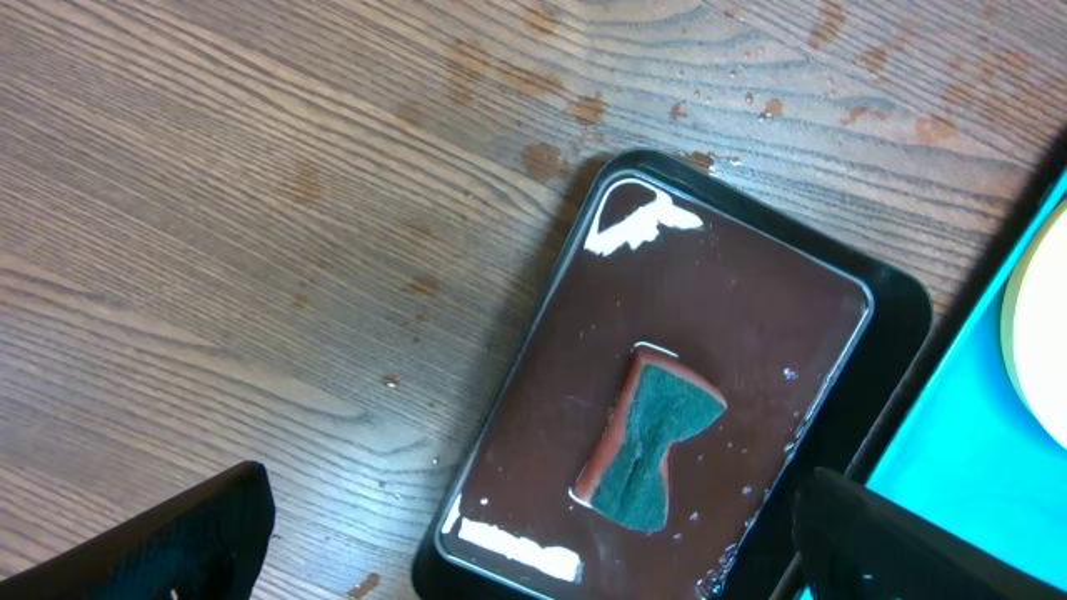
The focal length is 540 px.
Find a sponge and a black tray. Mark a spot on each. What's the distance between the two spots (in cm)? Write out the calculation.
Sponge: pixel (669, 407), depth ≈ 28.9 cm
Black tray: pixel (897, 325), depth ≈ 28.8 cm
Offset across the image ≈ 13.1 cm
Depth offset = 28.9 - 28.8 = 0.1 cm
Straight-line distance = sqrt(offset across the image^2 + depth offset^2) = sqrt(13.1^2 + 0.1^2) = 13.1 cm
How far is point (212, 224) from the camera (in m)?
0.302
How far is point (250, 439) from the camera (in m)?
0.322
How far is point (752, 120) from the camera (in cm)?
29.5
